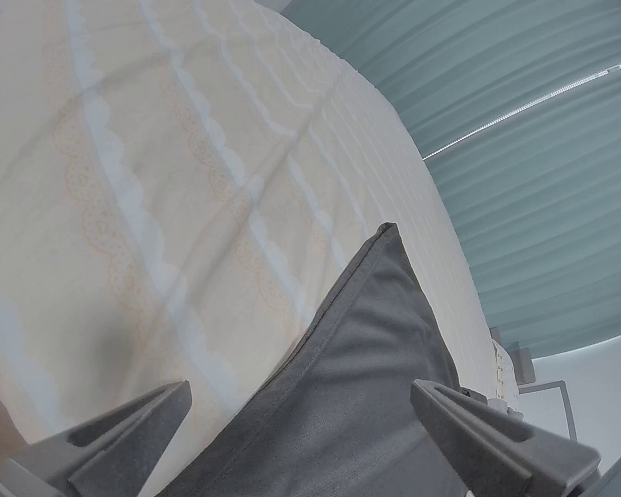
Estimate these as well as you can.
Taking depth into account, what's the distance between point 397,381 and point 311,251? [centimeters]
16.3 centimeters

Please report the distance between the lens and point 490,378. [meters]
0.799 meters

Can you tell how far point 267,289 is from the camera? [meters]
0.149 meters

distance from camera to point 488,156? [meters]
1.237 meters

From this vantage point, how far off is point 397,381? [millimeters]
218 millimeters

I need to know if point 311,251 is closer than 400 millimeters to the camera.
yes

